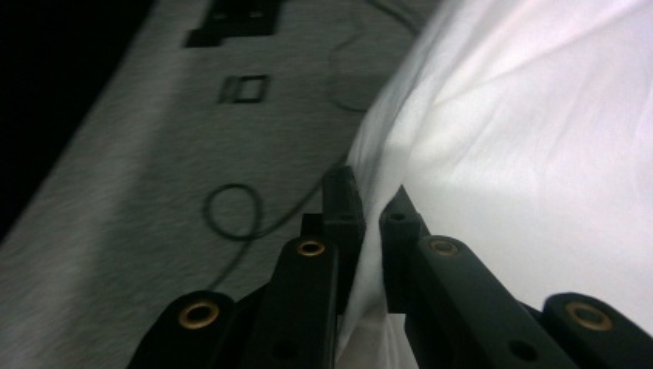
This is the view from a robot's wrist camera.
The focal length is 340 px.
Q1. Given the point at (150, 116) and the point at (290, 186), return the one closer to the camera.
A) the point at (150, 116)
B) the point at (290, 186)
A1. B)

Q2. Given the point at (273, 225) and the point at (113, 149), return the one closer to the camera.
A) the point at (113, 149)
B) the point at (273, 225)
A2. B)

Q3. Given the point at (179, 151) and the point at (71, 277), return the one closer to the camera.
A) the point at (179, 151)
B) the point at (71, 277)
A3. B)

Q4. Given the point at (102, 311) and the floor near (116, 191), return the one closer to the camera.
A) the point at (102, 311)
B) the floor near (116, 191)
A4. A)

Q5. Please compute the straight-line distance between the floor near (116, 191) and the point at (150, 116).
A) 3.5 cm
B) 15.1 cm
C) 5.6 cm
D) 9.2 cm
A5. C)

